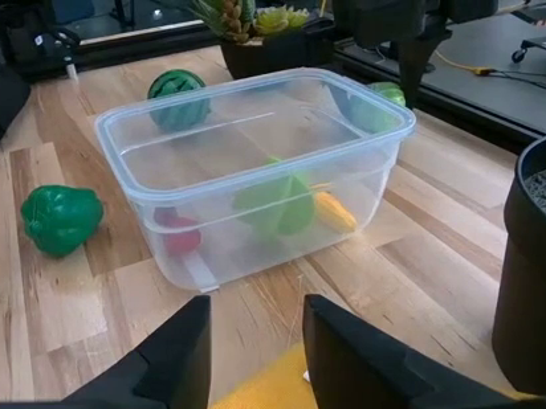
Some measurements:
Report the container at column 253, row 130's offset above or below the gripper's aim line in the tool frame. Report lengths in centimeters. Answer: 1.7 up
In gripper-forward terms, how far away is the container at column 253, row 130 from the tips? Report lengths in centimeters. Number only. Answer: 25.0
